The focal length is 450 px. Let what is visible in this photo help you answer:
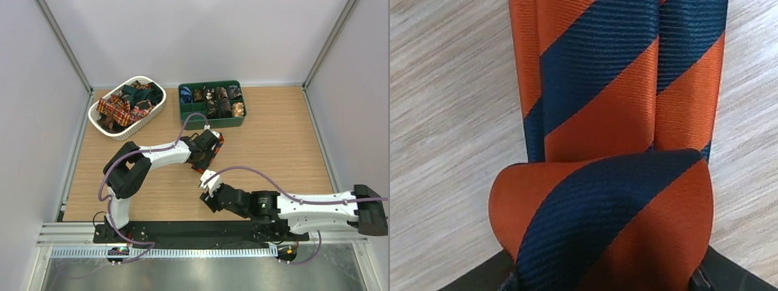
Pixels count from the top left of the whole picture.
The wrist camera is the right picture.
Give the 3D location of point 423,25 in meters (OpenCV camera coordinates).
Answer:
(-0.047, -0.035, 0.136)

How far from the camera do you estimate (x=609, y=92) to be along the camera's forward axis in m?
0.132

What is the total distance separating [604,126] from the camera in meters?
0.135

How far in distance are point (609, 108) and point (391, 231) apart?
0.091 meters

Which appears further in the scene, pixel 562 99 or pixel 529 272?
pixel 562 99

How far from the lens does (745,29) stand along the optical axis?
0.423 feet

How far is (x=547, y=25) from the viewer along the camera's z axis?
0.430 ft

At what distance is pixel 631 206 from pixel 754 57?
67mm

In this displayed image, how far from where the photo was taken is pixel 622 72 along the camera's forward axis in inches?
5.09

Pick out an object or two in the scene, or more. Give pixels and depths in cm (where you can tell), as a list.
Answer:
- orange-and-navy striped tie (608, 14)
- striped necktie (603, 263): 9.7 cm

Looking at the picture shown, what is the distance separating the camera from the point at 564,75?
0.438 ft

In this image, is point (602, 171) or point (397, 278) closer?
point (602, 171)

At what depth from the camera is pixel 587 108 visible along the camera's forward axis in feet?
0.441

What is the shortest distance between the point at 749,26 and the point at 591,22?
4.6cm

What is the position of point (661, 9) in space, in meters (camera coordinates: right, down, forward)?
(0.022, -0.039, 0.127)

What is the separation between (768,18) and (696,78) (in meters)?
0.027

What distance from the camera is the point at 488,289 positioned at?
0.082 m

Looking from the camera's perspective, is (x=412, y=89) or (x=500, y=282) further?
(x=412, y=89)
